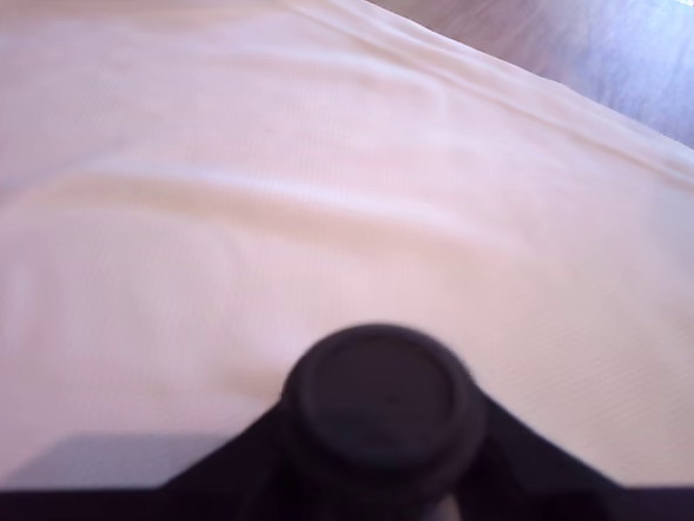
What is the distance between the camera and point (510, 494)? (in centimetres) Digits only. 8.2
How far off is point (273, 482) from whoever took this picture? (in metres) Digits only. 0.088
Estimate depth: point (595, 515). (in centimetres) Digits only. 5.6
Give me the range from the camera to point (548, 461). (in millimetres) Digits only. 85
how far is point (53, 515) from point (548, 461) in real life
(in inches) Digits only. 2.7
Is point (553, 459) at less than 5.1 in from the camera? yes
